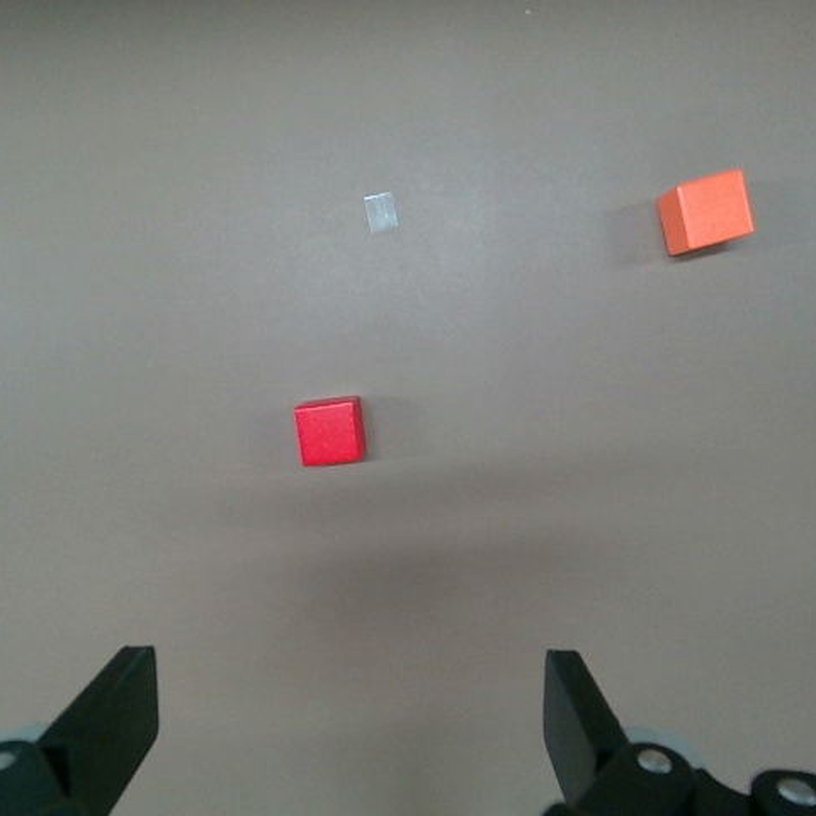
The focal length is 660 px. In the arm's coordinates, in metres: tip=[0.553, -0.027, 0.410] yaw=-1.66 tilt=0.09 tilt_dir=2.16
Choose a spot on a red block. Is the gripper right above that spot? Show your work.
Red block: at (327, 424)
Where the gripper would land: (418, 416)
Error right in the image ≈ -0.071 m
Error up in the image ≈ 0.002 m
Image right, in the arm's axes = (cos(yaw), sin(yaw)) = (cos(-1.66), sin(-1.66)) = (-0.089, -0.996)
Image up, in the arm's axes = (-sin(yaw), cos(yaw)) = (0.996, -0.089)
Move = error right * image right + error up * image up = -0.071 * (-0.089, -0.996) + 0.002 * (0.996, -0.089) = (0.008, 0.071) m
Target = tip + move = (0.553, -0.027) + (0.008, 0.071) = (0.561, 0.044) m
Length of the move = sqrt(0.008^2 + 0.071^2) = 0.071 m
Lined up (within 0.02 m)? 0.071 >= 0.02, so no
